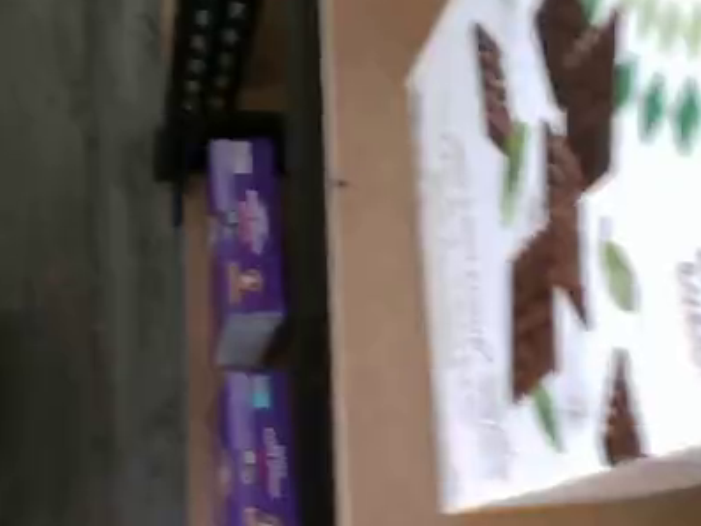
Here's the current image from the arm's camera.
Please tell me the depth of the spot at pixel (574, 359) as seen from the camera.
A. 11.1 cm
B. 21.9 cm
B
Along the viewing direction, how far away is the spot at pixel (2, 193)?
A. 40.8 cm
B. 65.8 cm
C. 171.4 cm
D. 106.2 cm
D
Quick check: how far is the spot at pixel (403, 13) from the spot at pixel (2, 193)?
A. 35.8 cm
B. 116.7 cm
C. 53.1 cm
D. 78.7 cm
D
Measure the straight-line distance from the spot at pixel (112, 503) to the spot at pixel (180, 293).
A. 40.0 cm
B. 21.6 cm
B
